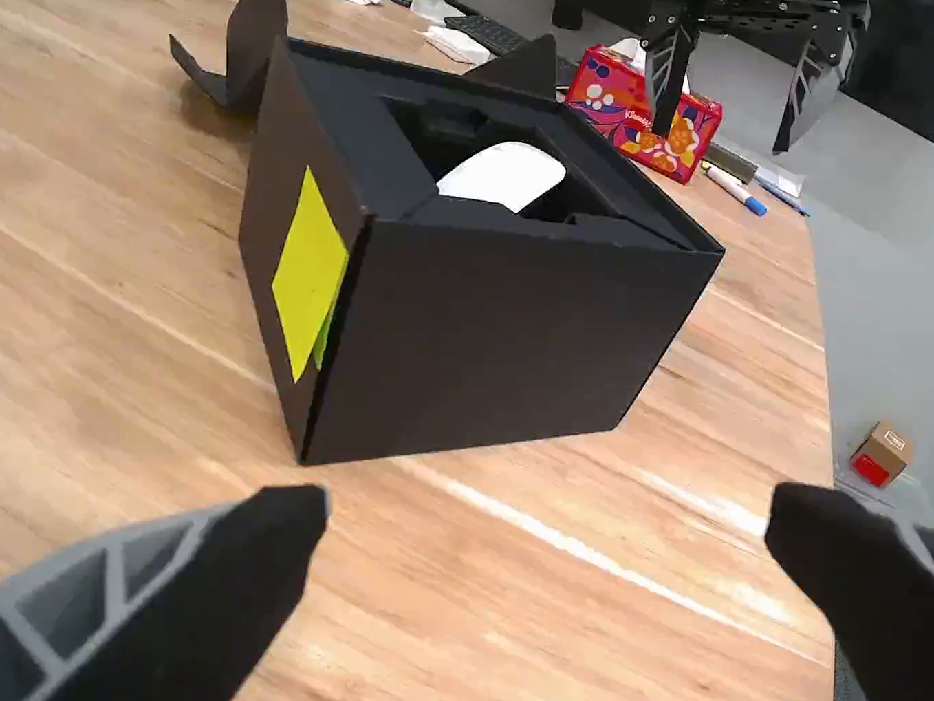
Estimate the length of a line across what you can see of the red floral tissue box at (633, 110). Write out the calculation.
Real size ≈ 22.7 cm
Endpoints: (573, 81), (707, 147)
Apparent size = √((707 − 573)² + (147 − 81)²) = 149 px
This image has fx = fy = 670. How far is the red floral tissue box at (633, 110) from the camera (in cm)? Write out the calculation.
Depth = focal length × real size / apparent size = 670 × 22.7 / 149 = 102.1 cm
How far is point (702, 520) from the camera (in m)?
0.434
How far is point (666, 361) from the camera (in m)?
0.581
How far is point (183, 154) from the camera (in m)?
0.537
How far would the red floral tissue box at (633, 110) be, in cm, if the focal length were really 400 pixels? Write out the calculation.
Depth = focal length × real size / apparent size = 400 × 22.7 / 149 = 60.9 cm
